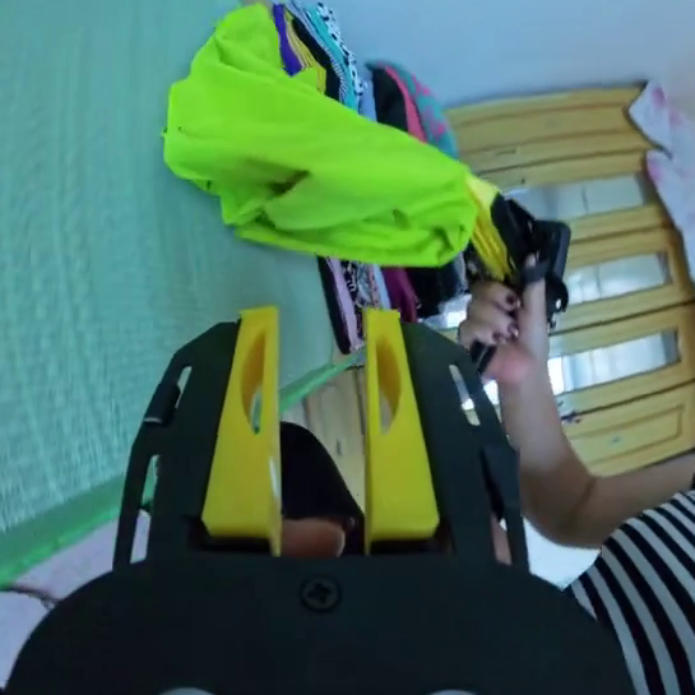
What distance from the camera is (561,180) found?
1375mm

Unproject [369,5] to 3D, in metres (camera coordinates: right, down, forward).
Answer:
(0.089, -1.041, 0.797)

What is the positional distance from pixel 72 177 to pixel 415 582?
0.24 metres

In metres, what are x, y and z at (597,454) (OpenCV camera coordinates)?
(1.255, 0.548, 1.528)

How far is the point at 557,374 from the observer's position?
1567 mm

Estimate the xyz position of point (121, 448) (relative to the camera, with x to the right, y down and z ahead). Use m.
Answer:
(-0.124, 0.058, 0.172)

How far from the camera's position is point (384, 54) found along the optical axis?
105.4 cm

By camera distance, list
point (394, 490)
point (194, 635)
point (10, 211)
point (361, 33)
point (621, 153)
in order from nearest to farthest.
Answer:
1. point (194, 635)
2. point (394, 490)
3. point (10, 211)
4. point (361, 33)
5. point (621, 153)

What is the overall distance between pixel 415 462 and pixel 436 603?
3.2 cm

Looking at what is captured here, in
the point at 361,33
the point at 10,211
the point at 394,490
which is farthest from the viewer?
the point at 361,33

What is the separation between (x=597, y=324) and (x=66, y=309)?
6.153 ft

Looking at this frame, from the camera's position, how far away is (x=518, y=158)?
4.558 feet

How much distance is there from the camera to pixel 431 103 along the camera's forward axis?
1091mm

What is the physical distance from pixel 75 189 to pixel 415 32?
1334mm

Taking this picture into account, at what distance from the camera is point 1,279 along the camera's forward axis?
115mm

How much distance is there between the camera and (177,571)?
0.05m

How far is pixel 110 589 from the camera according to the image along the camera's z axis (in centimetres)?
4.4

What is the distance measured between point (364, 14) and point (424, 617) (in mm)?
1337

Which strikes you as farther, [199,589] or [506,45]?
[506,45]

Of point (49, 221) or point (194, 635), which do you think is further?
point (49, 221)

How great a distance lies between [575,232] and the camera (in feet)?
4.68

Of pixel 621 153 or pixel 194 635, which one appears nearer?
pixel 194 635

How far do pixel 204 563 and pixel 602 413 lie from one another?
1961 mm
